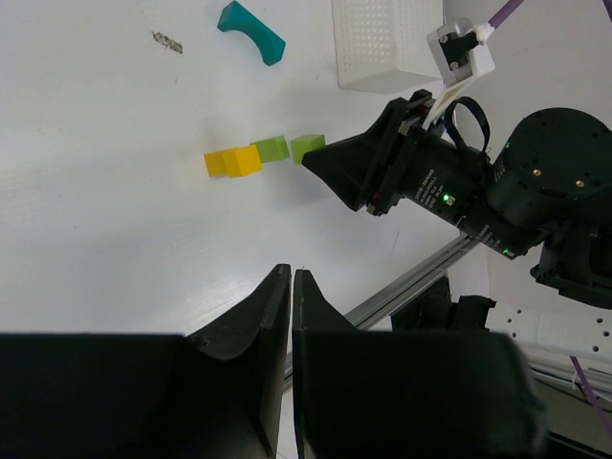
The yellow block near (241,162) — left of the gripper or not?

Yes.

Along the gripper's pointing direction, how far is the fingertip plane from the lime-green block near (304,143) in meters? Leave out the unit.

0.219

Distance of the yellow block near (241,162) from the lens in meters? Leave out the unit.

0.349

